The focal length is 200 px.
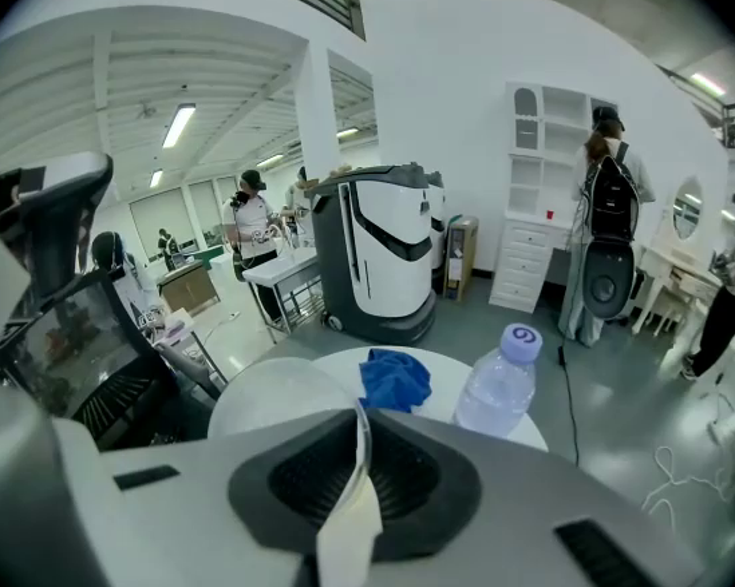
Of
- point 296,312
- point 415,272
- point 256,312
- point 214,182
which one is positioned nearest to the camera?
point 415,272

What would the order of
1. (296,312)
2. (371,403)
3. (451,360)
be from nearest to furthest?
(371,403)
(451,360)
(296,312)

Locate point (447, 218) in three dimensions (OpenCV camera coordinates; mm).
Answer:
(816, -770, 1932)

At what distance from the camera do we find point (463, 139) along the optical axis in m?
1.503

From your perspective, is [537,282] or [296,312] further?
[296,312]

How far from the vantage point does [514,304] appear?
4.782 feet

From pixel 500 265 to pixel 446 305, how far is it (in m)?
0.532

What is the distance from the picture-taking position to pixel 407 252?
3.384 feet

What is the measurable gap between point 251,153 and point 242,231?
436.2 cm

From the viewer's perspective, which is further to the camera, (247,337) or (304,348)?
(247,337)

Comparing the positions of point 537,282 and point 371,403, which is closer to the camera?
point 371,403

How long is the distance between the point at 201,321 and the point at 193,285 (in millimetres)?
577

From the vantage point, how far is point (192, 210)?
4152 mm

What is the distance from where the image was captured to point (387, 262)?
104.1cm

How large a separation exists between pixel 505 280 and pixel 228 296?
12.024ft

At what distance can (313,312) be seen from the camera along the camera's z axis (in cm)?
186.8

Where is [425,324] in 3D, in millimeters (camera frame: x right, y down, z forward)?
(376, 198, 1273)

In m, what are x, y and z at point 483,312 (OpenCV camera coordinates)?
(0.938, 0.140, 1.492)

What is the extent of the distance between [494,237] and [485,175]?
58.5cm

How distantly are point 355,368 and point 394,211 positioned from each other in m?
0.797

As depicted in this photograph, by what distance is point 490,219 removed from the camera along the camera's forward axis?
1713 millimetres

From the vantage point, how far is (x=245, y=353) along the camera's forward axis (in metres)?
1.673

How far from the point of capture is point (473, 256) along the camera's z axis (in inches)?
71.63
